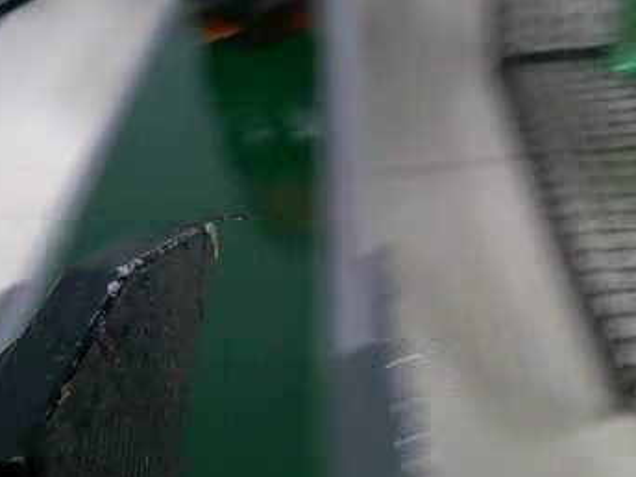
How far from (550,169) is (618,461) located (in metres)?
0.17

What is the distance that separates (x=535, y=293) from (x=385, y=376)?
0.12 m

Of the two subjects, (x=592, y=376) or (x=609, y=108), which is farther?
(x=609, y=108)

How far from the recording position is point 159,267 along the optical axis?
0.280 ft

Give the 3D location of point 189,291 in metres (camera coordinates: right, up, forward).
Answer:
(-0.016, -0.007, 0.096)

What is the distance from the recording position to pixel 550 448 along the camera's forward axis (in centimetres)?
23.2

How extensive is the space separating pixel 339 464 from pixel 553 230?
185 mm

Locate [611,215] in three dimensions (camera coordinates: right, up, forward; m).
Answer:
(0.133, 0.010, 0.319)

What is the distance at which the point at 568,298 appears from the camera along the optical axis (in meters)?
0.28

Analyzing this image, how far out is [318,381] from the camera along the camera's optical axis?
191 mm

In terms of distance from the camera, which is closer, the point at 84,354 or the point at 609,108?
the point at 84,354

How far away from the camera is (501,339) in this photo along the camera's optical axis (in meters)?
0.27

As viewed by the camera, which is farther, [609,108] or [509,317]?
[609,108]

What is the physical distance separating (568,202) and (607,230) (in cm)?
2.6

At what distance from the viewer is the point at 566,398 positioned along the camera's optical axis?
0.806 ft

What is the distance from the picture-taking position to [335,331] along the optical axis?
203 mm

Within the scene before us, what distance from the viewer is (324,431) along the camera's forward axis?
17.8 cm

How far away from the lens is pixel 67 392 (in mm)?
65

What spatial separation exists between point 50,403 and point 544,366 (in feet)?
0.73

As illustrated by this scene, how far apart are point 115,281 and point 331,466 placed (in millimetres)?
107

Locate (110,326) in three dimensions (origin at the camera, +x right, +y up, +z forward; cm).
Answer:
(-1.9, -0.8, 7.2)

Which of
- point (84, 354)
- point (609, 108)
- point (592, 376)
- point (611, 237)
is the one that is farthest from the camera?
point (609, 108)

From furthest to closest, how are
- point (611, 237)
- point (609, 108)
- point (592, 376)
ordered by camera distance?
point (609, 108) → point (611, 237) → point (592, 376)
